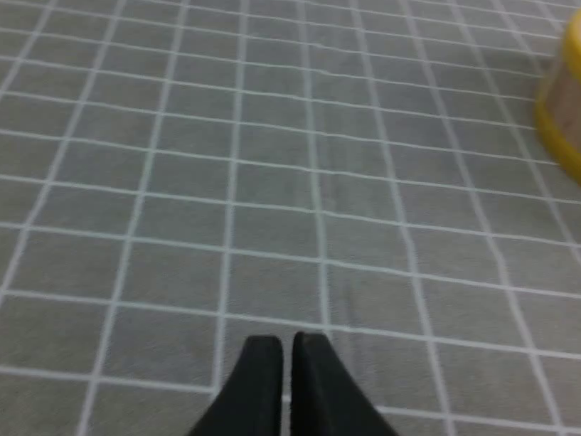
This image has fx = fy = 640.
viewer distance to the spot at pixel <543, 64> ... 55 cm
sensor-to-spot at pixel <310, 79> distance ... 47 cm
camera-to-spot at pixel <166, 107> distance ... 41 cm
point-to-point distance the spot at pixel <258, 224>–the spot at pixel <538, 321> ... 15 cm
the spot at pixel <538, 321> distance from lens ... 32 cm
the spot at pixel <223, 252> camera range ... 32 cm
